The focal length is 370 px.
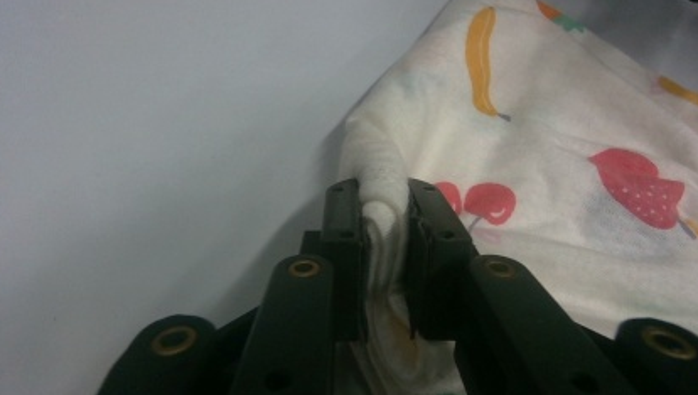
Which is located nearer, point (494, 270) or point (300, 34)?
point (494, 270)

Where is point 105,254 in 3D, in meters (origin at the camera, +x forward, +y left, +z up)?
(0.098, 0.066, -0.015)

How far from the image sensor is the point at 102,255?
0.097 meters

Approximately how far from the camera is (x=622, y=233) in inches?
3.94

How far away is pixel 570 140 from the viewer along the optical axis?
0.119m

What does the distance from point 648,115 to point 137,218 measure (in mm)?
170

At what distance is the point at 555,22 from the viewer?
15.0 cm

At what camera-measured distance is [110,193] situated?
10.5 centimetres

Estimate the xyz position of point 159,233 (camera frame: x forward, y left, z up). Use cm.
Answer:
(10.2, 5.3, -1.0)

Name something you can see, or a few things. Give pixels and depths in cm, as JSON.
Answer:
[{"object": "cloth", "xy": [560, 181], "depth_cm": 10.5}]

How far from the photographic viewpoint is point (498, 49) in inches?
5.26

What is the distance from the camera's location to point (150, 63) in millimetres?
127

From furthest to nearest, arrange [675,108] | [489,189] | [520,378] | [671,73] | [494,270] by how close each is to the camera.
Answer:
[671,73]
[675,108]
[489,189]
[494,270]
[520,378]

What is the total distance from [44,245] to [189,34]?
3.39 inches

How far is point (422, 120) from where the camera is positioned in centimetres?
10.5

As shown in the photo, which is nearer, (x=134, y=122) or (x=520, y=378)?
(x=520, y=378)

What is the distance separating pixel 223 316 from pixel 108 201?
0.048 meters

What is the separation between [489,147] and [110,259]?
0.113 m
